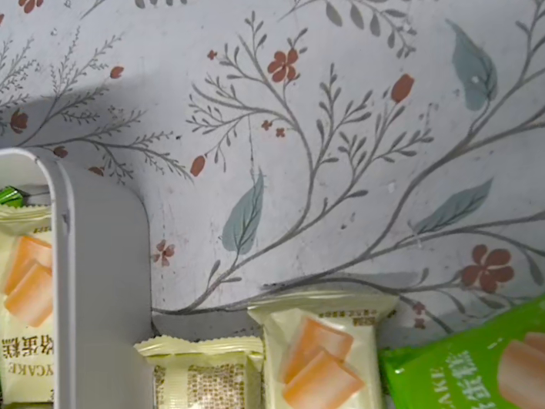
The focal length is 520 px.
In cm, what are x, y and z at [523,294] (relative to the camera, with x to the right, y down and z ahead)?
(8.4, 3.0, 18.0)

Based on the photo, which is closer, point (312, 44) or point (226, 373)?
point (226, 373)

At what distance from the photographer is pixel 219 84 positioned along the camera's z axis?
23.2cm

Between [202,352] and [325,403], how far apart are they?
0.164 ft

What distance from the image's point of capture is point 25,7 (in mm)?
277

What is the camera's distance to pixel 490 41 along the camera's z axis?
20.2 centimetres

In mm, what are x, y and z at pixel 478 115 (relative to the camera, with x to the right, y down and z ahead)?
(72, -28, 197)

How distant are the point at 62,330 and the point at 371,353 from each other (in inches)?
4.15

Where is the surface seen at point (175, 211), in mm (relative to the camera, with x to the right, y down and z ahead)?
(-43, 4, 225)

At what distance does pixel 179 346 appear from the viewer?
0.644 ft

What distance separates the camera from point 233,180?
220 mm

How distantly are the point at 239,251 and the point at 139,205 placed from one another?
5.0 centimetres

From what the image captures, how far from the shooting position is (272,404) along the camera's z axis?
0.594 ft

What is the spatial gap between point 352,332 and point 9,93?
8.27 inches

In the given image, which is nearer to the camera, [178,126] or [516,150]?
[516,150]

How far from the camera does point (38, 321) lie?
194mm

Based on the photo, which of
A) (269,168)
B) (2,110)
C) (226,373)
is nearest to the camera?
(226,373)

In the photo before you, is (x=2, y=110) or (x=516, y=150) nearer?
(x=516, y=150)

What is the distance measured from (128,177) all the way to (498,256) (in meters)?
0.156

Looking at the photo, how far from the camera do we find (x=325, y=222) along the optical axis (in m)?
0.205

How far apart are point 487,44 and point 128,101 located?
151 mm

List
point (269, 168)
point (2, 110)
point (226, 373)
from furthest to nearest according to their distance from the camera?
point (2, 110)
point (269, 168)
point (226, 373)

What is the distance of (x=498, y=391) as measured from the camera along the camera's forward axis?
0.162 meters
